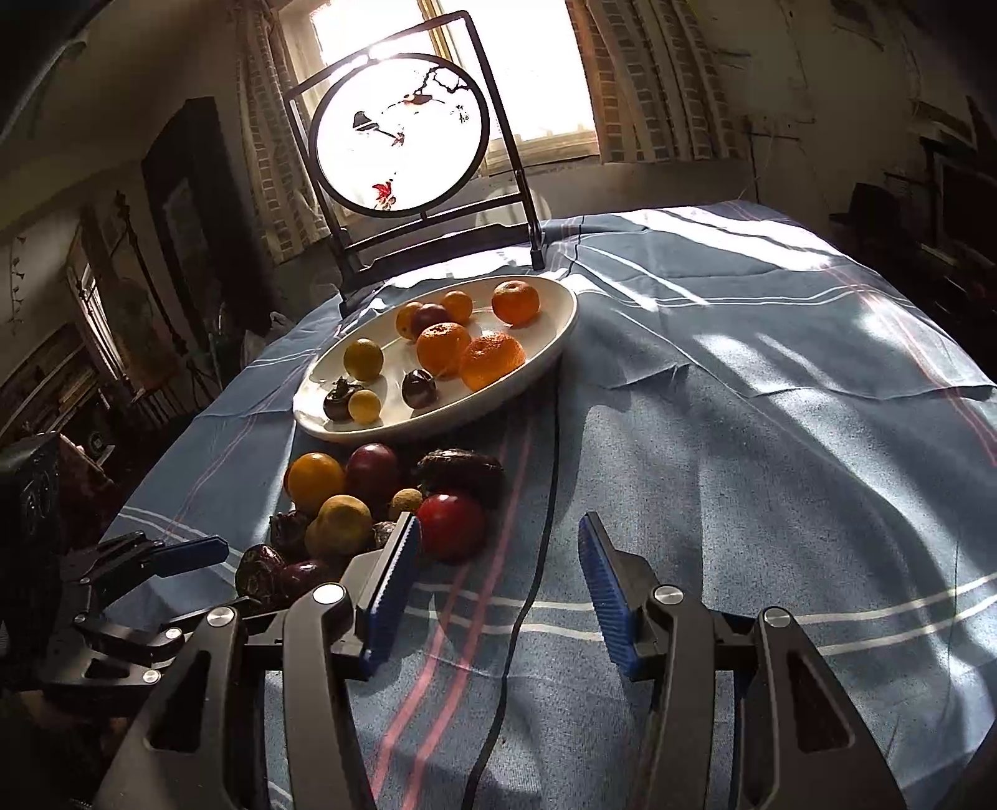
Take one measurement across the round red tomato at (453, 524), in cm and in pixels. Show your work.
Physical size: about 3.3 cm
Endpoints: (451, 492), (456, 563)
Size in pixels = sqrt((456 - 451)^2 + (563 - 492)^2) = 71 px
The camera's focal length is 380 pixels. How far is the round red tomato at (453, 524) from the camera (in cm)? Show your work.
Distance = focal length * physical size / size in pixels = 380 * 3.3 / 71 = 17.7 cm
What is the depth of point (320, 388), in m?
0.335
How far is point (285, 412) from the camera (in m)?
0.366
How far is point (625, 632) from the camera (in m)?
0.071
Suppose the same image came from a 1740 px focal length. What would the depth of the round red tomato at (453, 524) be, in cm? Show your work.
Distance = focal length * physical size / size in pixels = 1740 * 3.3 / 71 = 80.9 cm
